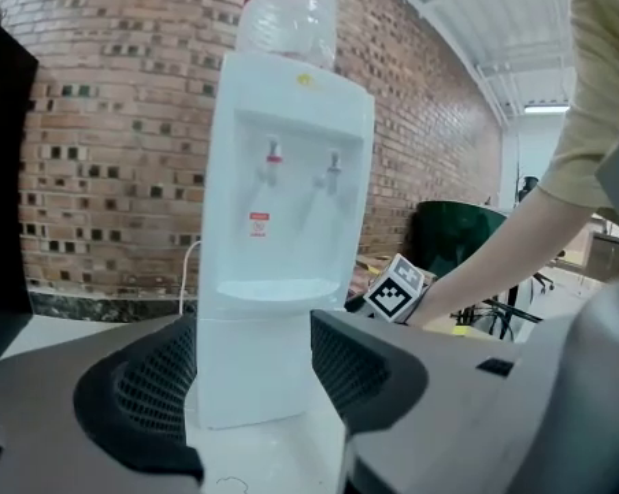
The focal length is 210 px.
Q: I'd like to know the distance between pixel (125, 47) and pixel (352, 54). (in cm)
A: Approx. 113.2 cm
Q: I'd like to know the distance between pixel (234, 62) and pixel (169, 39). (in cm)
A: Approx. 65.7 cm
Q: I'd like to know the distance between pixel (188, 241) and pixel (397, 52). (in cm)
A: Approx. 178.7 cm
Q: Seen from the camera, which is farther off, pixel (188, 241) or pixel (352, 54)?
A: Pixel (352, 54)
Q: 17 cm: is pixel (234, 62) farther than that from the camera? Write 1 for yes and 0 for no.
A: 1
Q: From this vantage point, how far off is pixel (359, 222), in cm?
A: Approx. 41.4 cm
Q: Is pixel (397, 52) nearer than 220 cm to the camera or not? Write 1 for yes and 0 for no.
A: 1
